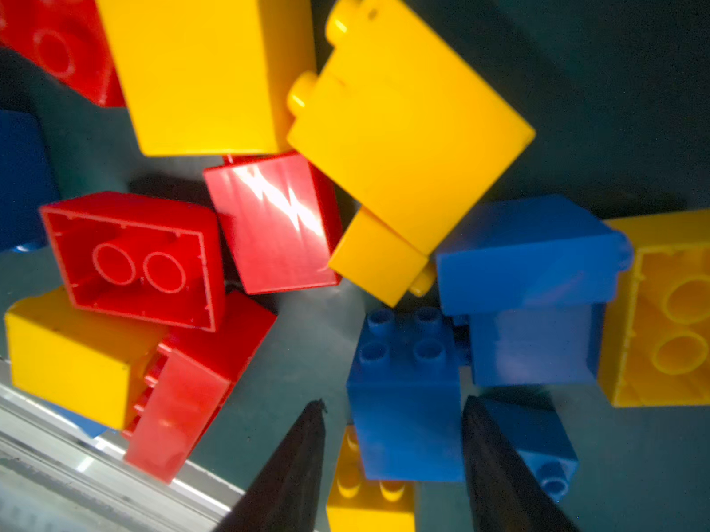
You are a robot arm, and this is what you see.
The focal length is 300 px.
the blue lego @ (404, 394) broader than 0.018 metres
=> yes
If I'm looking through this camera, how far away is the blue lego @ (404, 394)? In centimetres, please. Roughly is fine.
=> 8 centimetres
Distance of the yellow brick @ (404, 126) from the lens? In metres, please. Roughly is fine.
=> 0.06 metres
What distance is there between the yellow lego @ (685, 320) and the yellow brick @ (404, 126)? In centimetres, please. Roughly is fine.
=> 9 centimetres
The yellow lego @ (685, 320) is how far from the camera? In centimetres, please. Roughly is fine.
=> 8 centimetres
